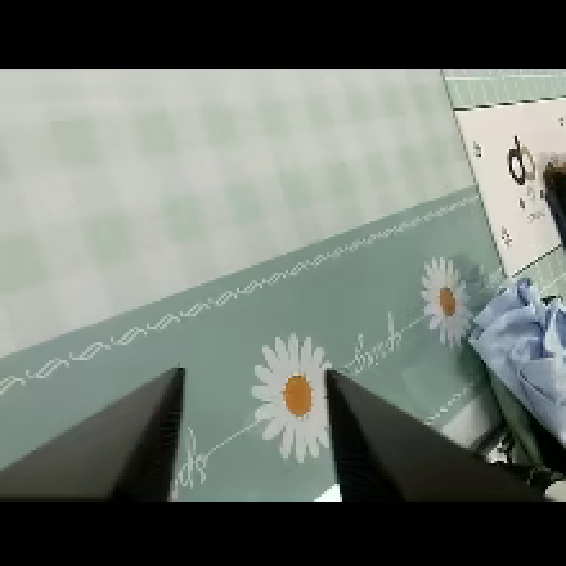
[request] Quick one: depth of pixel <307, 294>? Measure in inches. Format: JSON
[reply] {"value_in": 24.7}
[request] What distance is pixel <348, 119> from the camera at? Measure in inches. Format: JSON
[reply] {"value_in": 29.1}
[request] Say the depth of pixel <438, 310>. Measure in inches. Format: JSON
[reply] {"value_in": 31.5}
